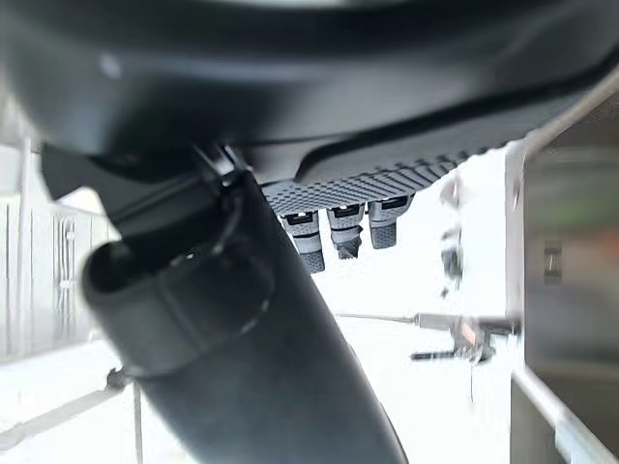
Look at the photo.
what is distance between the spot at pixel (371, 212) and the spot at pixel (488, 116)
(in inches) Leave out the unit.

3.7

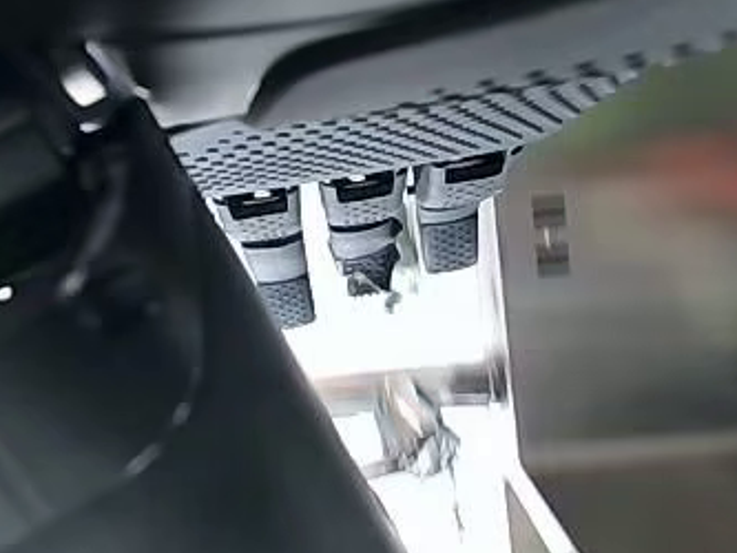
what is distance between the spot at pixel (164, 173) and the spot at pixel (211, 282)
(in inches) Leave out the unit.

0.5

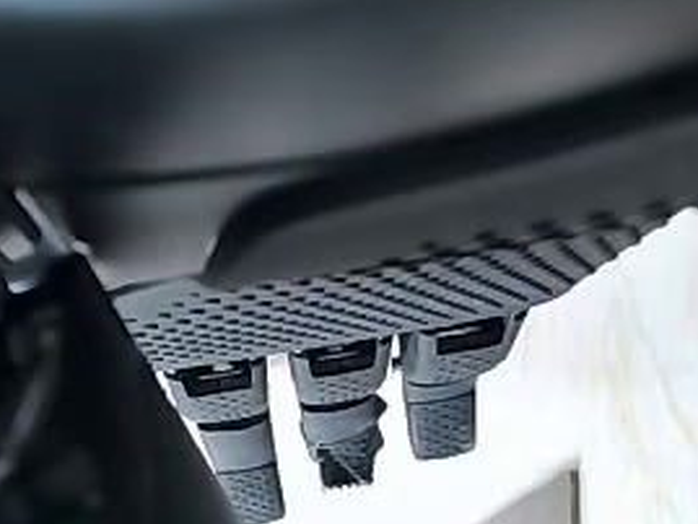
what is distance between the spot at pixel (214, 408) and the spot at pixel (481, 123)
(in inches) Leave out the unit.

3.8

